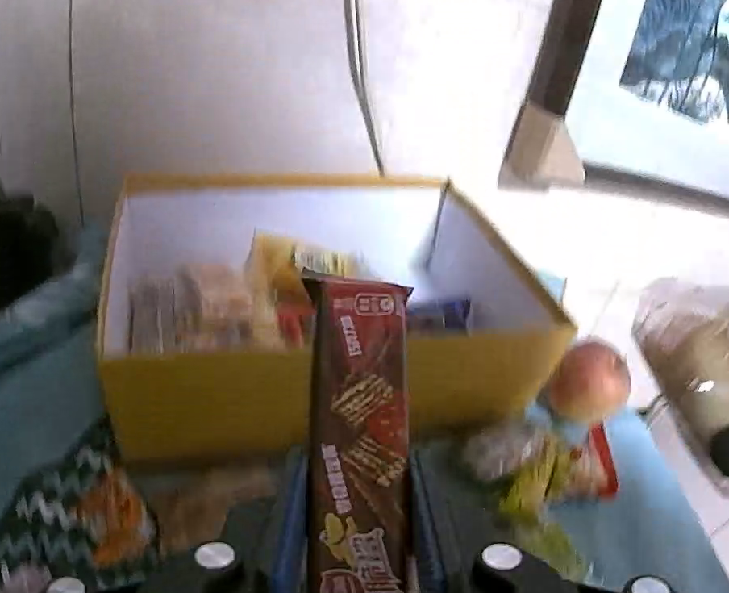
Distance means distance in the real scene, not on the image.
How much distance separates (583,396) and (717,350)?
280 millimetres

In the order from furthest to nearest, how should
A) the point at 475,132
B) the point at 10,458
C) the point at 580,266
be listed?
the point at 580,266
the point at 475,132
the point at 10,458

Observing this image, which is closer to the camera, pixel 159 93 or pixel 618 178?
pixel 159 93

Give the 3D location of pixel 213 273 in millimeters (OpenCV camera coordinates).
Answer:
(-137, -23, 437)

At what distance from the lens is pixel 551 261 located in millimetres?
702

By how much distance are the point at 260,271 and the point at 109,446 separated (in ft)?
0.696

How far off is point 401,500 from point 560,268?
684mm

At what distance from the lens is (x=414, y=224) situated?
1.714 feet

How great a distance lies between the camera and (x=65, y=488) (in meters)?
0.280

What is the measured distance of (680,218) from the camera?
0.727m

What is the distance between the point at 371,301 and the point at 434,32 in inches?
16.37

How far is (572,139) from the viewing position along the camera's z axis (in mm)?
505

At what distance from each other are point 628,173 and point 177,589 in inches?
27.10

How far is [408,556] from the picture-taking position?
0.096 metres

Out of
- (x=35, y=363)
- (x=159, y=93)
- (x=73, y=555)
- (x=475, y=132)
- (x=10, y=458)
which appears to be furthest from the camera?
(x=475, y=132)

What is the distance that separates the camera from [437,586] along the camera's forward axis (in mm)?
73

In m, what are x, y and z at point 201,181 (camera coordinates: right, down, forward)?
(-0.146, -0.106, 0.422)

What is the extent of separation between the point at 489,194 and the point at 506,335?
0.321 metres

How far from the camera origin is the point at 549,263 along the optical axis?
0.704 meters

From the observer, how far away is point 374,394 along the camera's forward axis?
0.391 feet

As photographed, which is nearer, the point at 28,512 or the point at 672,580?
the point at 28,512

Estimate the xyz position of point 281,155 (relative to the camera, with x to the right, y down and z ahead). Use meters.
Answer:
(-0.083, -0.145, 0.488)

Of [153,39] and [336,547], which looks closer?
[336,547]
